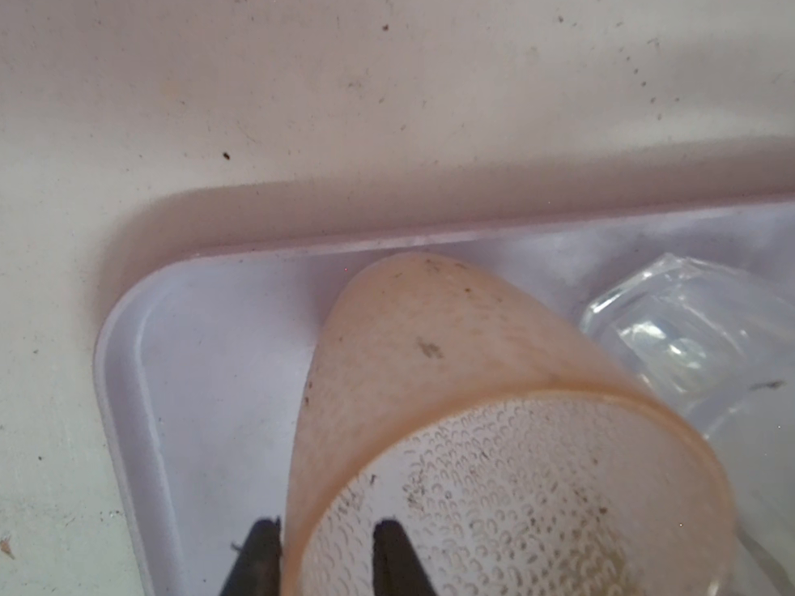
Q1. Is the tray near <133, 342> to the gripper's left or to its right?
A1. left

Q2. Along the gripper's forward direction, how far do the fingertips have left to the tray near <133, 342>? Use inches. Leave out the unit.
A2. 2.5

